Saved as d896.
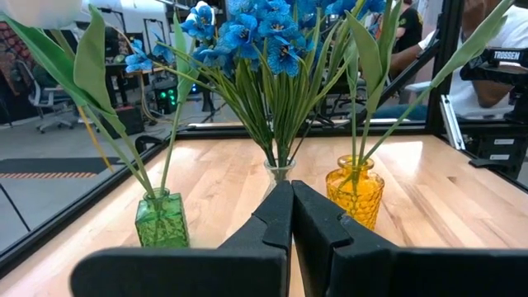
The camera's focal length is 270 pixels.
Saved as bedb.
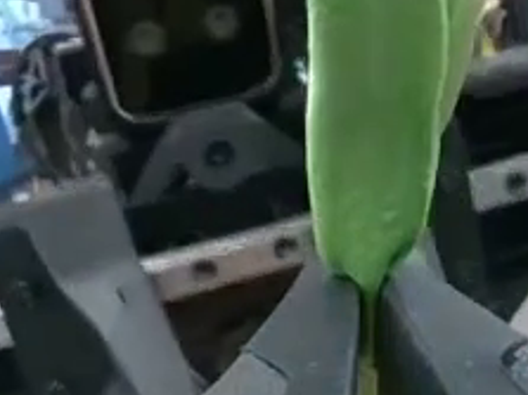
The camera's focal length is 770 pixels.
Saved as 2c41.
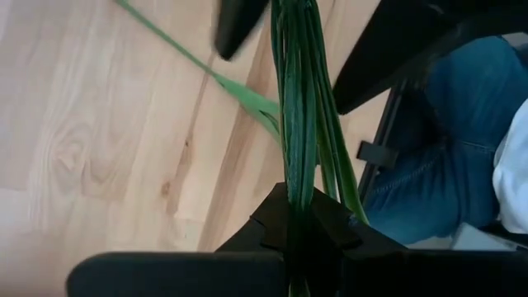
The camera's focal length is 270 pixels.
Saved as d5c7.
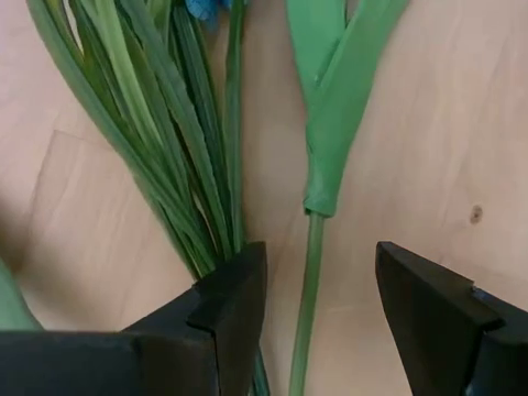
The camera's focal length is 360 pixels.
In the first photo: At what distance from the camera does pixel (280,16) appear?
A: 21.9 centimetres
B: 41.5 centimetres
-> A: 21.9 centimetres
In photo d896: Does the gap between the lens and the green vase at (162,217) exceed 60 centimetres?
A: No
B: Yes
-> A: No
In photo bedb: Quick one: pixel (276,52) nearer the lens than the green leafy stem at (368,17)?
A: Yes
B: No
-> B: No
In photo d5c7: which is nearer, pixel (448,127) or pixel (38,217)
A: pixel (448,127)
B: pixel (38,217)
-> A: pixel (448,127)
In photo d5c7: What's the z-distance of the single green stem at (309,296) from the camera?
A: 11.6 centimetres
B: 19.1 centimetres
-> A: 11.6 centimetres
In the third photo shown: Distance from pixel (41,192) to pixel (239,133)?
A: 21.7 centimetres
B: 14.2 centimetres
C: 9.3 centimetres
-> A: 21.7 centimetres
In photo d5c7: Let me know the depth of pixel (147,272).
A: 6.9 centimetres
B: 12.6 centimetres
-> B: 12.6 centimetres
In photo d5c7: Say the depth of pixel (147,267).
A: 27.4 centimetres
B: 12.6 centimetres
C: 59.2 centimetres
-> B: 12.6 centimetres
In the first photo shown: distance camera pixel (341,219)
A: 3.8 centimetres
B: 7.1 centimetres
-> B: 7.1 centimetres
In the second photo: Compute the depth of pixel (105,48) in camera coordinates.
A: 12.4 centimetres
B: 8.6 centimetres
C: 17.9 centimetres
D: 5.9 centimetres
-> C: 17.9 centimetres
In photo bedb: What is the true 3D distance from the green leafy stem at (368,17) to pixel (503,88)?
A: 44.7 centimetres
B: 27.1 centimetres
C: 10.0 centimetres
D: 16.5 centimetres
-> C: 10.0 centimetres
